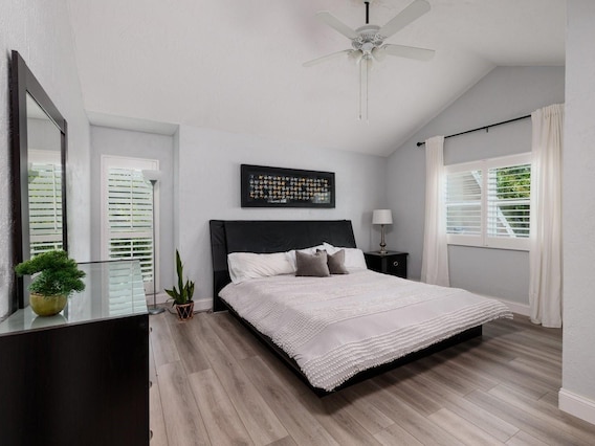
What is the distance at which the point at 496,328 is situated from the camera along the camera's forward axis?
324 cm

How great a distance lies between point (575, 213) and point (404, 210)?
346 cm

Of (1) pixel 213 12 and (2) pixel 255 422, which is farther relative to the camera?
(1) pixel 213 12

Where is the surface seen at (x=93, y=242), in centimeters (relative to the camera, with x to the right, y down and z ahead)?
(-254, 24, 395)

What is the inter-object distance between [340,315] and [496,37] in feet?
10.7

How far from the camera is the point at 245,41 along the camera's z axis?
3.00 meters

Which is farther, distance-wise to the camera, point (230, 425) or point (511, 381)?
point (511, 381)

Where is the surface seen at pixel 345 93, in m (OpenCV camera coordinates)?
(0.62, -1.67, 3.92)

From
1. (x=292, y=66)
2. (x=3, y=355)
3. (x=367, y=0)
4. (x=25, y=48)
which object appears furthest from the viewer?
(x=292, y=66)

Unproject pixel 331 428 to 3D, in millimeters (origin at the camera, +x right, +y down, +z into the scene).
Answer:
(202, 1201, 1776)

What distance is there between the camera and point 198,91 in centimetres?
352

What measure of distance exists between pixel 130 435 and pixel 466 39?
165 inches

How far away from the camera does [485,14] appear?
106 inches

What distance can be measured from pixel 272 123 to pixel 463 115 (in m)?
2.74

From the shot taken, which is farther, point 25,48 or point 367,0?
point 367,0

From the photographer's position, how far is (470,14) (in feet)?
8.96

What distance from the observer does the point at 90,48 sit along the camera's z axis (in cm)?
283

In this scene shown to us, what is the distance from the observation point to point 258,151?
444 centimetres

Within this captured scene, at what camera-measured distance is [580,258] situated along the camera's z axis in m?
1.79

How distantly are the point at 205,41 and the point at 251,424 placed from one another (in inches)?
125

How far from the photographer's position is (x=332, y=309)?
2428mm

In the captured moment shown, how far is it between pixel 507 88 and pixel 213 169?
395 centimetres

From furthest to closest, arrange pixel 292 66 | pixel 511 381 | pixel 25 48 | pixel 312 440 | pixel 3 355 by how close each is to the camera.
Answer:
pixel 292 66 > pixel 511 381 > pixel 312 440 > pixel 25 48 > pixel 3 355
